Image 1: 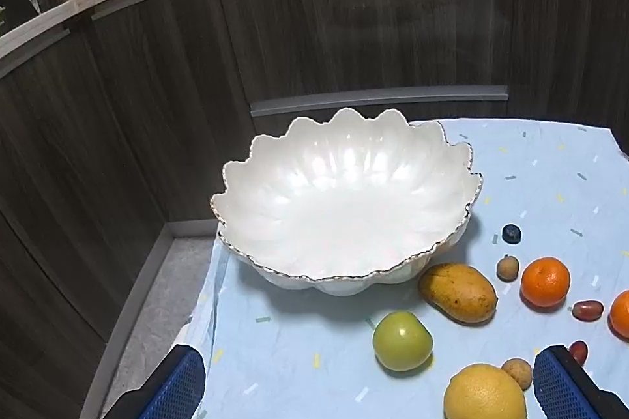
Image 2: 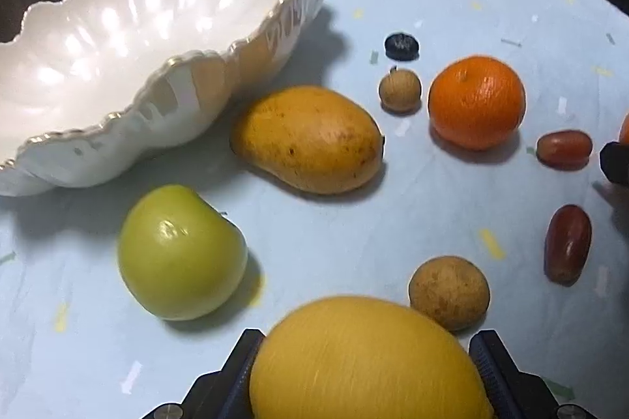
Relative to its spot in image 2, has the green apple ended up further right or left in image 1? Right
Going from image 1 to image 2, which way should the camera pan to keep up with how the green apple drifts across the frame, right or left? Left
